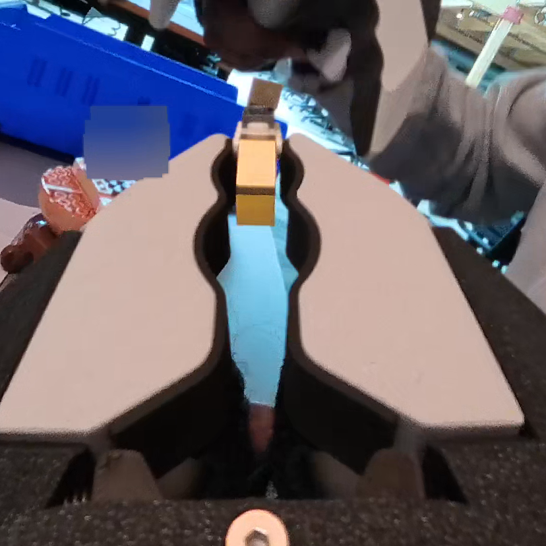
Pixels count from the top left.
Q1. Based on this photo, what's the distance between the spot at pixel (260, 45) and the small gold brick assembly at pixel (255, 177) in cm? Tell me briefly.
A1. Roughly 14.3 centimeters in a straight line.

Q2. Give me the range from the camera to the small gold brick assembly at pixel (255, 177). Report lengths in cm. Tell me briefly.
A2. Estimated at 11.2 centimeters.

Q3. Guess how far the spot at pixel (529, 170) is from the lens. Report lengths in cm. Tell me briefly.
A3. Looks like 38.8 centimeters.

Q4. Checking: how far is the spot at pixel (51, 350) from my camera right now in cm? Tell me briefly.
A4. It's 7.6 centimeters away.

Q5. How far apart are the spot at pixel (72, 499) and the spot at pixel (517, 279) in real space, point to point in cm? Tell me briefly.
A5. 30.7 centimeters or so.

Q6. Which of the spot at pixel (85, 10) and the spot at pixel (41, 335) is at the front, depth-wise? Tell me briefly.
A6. The spot at pixel (41, 335) is the nearer one.

